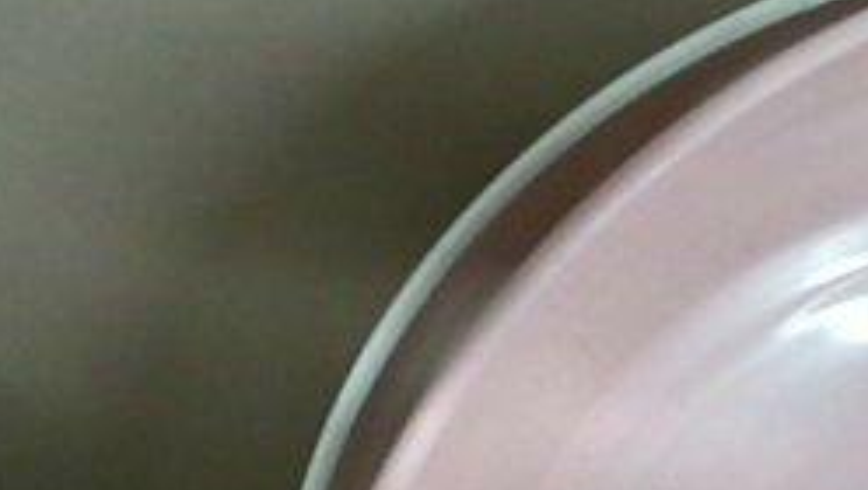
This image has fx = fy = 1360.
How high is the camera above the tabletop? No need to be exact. 0.19 m.
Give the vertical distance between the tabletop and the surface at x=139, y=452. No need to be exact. 0.00 m.
